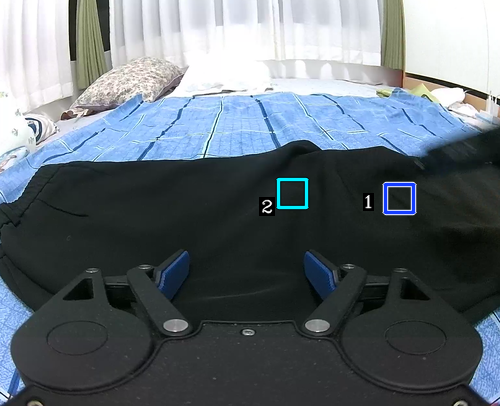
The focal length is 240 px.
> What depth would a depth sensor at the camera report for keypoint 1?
Roughly 8.0 inches.
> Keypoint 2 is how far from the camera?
Roughly 8.4 inches from the viewpoint.
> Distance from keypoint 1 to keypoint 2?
Estimated: 4.3 inches.
